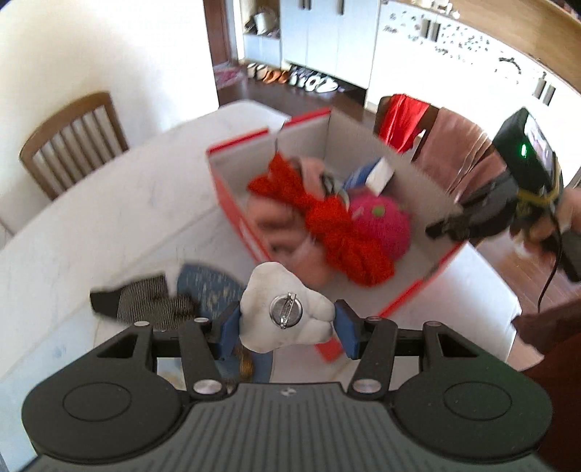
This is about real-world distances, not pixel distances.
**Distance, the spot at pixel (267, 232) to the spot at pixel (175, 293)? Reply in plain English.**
Measured point to point, the spot at pixel (267, 232) and the spot at pixel (175, 293) are 14.7 cm apart.

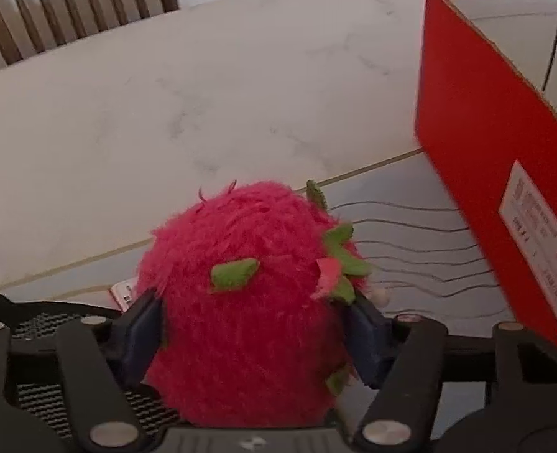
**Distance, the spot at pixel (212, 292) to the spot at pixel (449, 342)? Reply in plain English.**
Measured point to point, the spot at pixel (212, 292) and the spot at pixel (449, 342) are 6.0 cm apart.

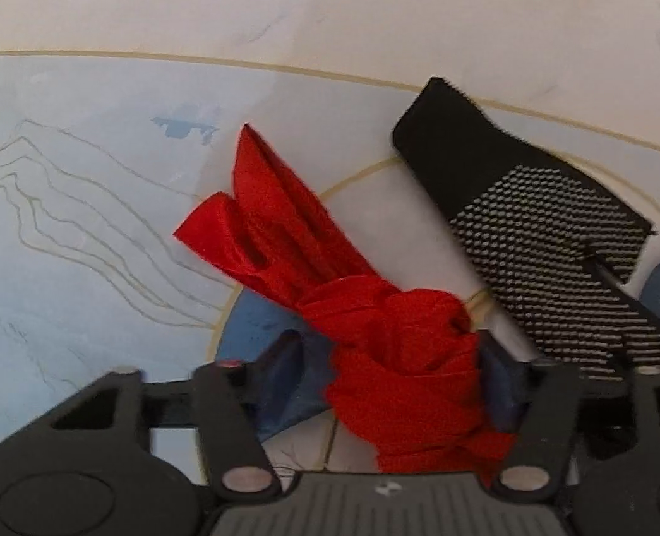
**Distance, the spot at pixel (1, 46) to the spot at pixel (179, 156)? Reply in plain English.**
Measured point to point, the spot at pixel (1, 46) and the spot at pixel (179, 156) are 19.1 cm apart.

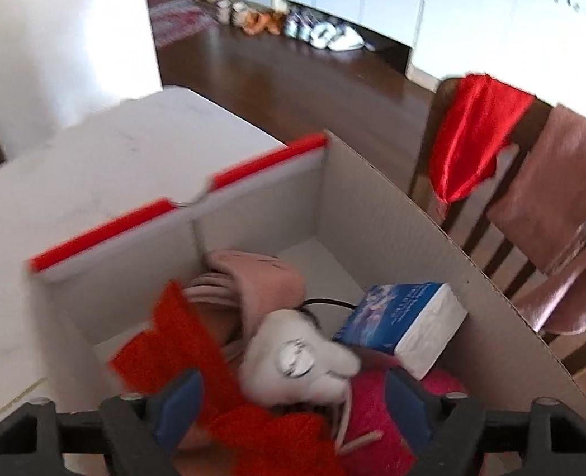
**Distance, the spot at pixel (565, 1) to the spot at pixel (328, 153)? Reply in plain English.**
Measured point to point, the spot at pixel (565, 1) and the spot at pixel (328, 153) are 161.2 cm apart.

